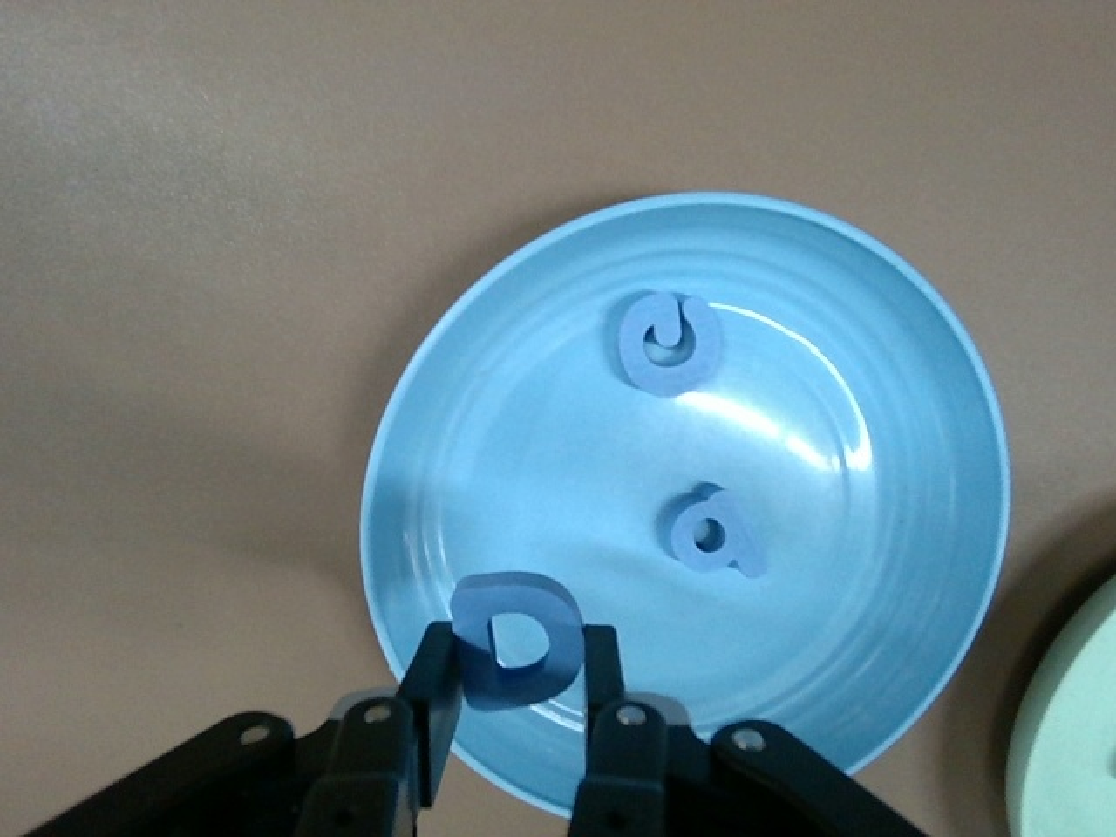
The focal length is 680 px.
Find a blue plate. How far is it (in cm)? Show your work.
Pixel: (846, 419)
Edges: (394, 394), (1006, 527)
Size in the image = √((1006 - 394)² + (527 - 394)²) = 626 px
Real size ≈ 19.1 cm
Distance from the camera = focal length × real size / size in the image = 680 × 19.1 / 626 = 20.7 cm
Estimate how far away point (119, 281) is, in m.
0.196
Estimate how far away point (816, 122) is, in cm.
21.0
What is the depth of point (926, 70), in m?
0.211
